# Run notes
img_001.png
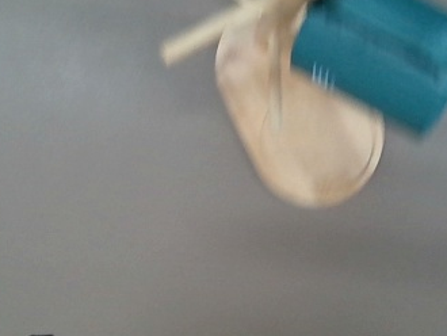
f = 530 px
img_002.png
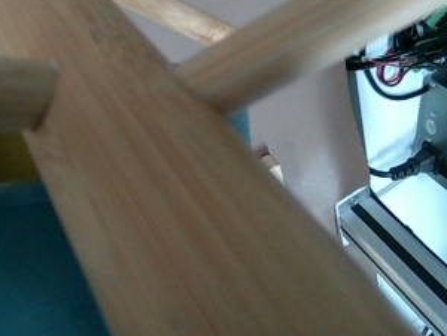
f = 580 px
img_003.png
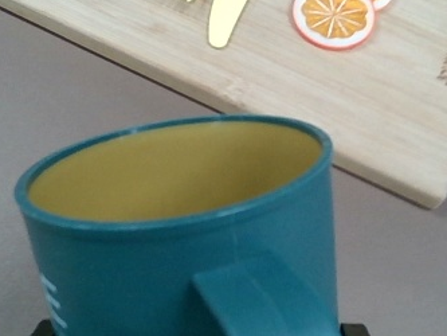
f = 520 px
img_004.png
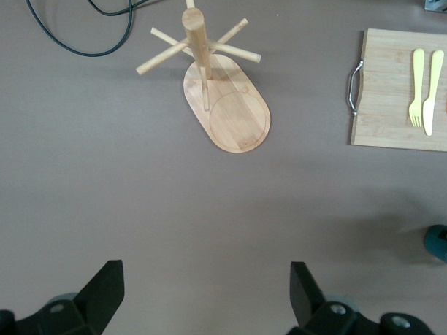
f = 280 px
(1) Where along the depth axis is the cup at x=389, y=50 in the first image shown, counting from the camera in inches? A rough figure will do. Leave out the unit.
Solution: 11
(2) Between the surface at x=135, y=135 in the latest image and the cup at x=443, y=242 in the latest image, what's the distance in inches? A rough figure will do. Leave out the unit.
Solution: 27
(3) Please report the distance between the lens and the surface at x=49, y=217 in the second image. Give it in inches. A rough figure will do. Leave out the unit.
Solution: 4
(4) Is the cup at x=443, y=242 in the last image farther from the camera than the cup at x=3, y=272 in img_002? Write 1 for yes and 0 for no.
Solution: 1
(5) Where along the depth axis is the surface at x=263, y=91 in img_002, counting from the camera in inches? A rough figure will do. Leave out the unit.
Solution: 3
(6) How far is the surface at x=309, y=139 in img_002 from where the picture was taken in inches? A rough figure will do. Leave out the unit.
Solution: 20
